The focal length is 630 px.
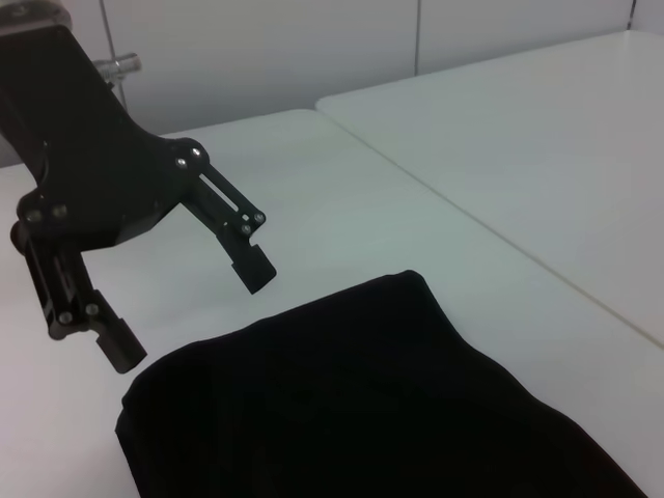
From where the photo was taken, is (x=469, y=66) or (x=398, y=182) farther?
(x=469, y=66)

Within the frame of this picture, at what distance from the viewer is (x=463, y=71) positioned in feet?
2.87

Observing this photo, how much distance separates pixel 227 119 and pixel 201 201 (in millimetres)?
550

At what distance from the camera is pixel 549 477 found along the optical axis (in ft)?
1.04

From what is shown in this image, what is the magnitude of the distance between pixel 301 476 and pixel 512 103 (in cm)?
58.0

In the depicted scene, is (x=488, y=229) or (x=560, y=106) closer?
(x=488, y=229)

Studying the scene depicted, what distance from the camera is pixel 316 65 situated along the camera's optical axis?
82.4 centimetres

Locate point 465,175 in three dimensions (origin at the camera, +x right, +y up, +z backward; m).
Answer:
(0.123, 0.073, -0.611)

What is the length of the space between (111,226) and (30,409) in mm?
182

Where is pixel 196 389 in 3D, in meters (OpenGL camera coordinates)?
(-0.083, -0.082, -0.371)

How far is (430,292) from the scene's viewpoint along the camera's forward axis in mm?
433

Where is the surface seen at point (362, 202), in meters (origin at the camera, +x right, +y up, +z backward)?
(0.022, 0.043, -0.571)

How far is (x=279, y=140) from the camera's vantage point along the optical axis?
69.5 cm

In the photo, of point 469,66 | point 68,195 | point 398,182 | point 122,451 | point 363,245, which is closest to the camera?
point 68,195

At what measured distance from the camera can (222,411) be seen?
1.173 feet

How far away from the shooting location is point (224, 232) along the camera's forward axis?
1.010 ft

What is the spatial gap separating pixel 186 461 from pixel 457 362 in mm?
167

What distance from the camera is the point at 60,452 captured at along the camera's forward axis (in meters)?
0.34

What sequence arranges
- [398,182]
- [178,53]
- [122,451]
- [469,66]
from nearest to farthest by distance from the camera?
[122,451] → [398,182] → [178,53] → [469,66]

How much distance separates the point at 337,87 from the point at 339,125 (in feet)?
0.47

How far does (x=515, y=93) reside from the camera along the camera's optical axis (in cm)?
79.4

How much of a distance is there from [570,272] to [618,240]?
0.07 meters

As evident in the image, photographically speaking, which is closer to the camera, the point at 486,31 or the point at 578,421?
the point at 578,421
